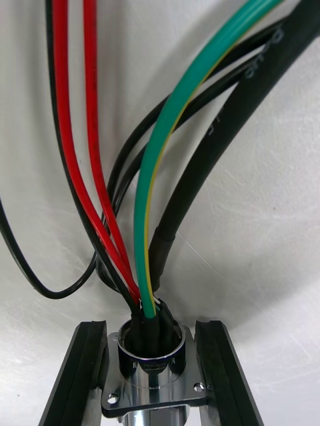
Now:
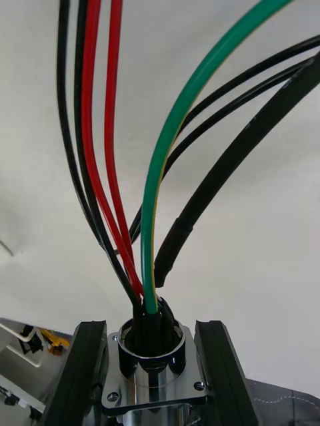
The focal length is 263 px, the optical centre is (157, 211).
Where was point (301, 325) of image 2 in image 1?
out of view
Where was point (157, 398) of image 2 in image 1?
moved
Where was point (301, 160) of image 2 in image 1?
hidden
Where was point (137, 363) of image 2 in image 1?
moved
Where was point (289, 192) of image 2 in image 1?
hidden
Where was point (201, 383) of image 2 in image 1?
moved
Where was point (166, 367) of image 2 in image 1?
moved
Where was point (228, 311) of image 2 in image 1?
out of view
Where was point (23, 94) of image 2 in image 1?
out of view
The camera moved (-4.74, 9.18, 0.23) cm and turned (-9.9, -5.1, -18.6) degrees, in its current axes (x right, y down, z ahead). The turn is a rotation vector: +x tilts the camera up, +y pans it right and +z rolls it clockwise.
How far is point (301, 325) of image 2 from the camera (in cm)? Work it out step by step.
Same point in image 1: out of view, so can't triangulate
Estimated depth ≈ 19.5 cm
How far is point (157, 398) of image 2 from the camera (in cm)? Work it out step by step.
Same point in image 1: it moved, so can't triangulate
Estimated depth ≈ 8.1 cm
